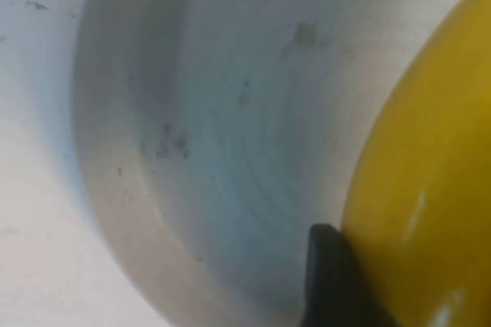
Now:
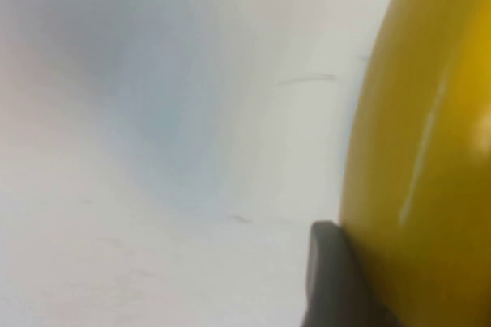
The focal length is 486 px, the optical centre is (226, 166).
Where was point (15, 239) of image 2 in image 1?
out of view
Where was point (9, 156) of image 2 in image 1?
out of view
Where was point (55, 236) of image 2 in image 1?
out of view
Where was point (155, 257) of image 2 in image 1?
out of view
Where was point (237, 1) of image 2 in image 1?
out of view
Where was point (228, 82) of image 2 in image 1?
out of view
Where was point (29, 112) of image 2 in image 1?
out of view
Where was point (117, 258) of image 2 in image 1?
out of view
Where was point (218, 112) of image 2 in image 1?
out of view
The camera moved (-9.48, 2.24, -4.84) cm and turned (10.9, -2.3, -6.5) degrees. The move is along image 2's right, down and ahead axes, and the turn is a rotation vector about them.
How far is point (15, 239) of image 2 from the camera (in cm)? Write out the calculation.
Same point in image 1: out of view, so can't triangulate
Depth by eye ≈ 22.4 cm
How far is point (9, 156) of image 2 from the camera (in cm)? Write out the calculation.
Same point in image 1: out of view, so can't triangulate
Depth by eye ≈ 21.9 cm
